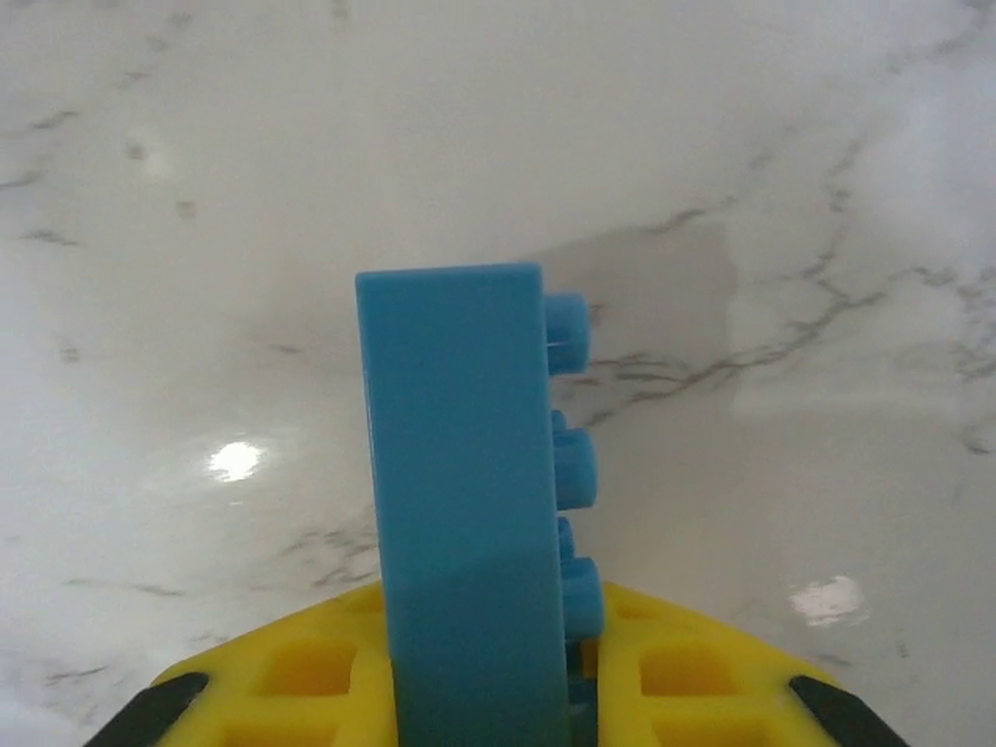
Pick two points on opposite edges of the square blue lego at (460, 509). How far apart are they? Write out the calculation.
True span ~ 2.5 cm
Endpoints: (376, 515), (589, 502)
Apparent span = sqrt((589 - 376)**2 + (515 - 502)**2) = 213 px
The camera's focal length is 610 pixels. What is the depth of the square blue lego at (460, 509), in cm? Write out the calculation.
Distance from the camera = focal length * true span / apparent span = 610 * 2.5 / 213 = 7.2 cm
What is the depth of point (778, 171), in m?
0.10
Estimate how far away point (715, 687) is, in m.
0.06
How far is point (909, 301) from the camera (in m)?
0.09
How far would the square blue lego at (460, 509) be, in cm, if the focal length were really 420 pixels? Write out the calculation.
Distance from the camera = focal length * true span / apparent span = 420 * 2.5 / 213 = 4.9 cm
